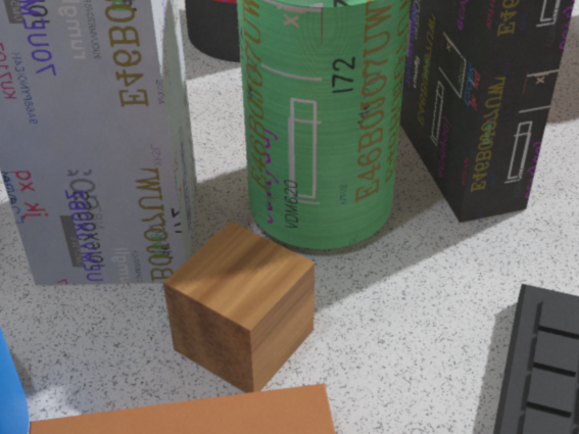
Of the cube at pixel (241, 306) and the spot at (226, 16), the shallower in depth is the cube at pixel (241, 306).
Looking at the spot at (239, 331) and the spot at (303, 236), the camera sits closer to the spot at (239, 331).
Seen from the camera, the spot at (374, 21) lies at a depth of 324 mm.
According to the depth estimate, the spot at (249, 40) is 343 mm from the camera.
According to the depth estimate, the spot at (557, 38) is 358 mm from the camera.
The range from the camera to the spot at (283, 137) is 361 mm.
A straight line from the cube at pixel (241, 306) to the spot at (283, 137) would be 76 mm long.
